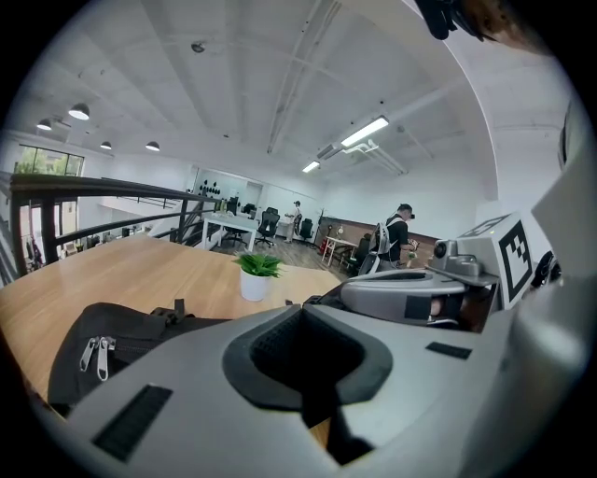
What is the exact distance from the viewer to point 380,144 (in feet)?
8.772

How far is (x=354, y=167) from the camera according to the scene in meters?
4.083

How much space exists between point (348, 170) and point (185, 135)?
634.6 centimetres

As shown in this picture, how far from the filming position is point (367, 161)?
11.228 ft

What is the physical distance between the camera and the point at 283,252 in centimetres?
384.8

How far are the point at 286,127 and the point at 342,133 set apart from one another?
157.9 cm

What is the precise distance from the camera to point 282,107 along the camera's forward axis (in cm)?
249.6

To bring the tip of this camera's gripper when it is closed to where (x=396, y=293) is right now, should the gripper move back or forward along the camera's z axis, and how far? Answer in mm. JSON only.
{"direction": "back", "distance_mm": 24}

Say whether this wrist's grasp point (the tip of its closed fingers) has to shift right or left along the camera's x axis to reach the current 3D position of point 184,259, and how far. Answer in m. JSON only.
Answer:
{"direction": "left", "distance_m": 0.499}

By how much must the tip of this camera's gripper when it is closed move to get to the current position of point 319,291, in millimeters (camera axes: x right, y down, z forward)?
(83, 191, 483)

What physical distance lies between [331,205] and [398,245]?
13.727 ft

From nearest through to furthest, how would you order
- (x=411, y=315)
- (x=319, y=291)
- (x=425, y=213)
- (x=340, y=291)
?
(x=411, y=315) → (x=340, y=291) → (x=319, y=291) → (x=425, y=213)

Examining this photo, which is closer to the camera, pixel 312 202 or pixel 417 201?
pixel 417 201

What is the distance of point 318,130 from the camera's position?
3.180 metres

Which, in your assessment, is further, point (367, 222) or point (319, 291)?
point (367, 222)

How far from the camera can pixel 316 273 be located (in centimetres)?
82.5

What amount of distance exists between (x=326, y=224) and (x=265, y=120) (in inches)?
160.94

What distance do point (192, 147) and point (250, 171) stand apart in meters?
2.560

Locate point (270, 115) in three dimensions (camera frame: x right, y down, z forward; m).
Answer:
(-0.778, -3.267, 3.036)

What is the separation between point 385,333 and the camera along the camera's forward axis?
5.3 centimetres

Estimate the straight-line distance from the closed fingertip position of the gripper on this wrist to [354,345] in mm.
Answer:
56

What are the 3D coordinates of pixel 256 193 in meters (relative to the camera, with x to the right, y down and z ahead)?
(-1.747, -1.788, 5.567)

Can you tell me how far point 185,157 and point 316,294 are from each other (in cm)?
650.9

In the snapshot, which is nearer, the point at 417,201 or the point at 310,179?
the point at 417,201

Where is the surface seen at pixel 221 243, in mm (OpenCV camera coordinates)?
(-1800, 154, 3017)

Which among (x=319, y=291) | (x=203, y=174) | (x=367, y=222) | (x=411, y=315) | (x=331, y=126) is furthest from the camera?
(x=203, y=174)

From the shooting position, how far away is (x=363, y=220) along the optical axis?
12.263 feet
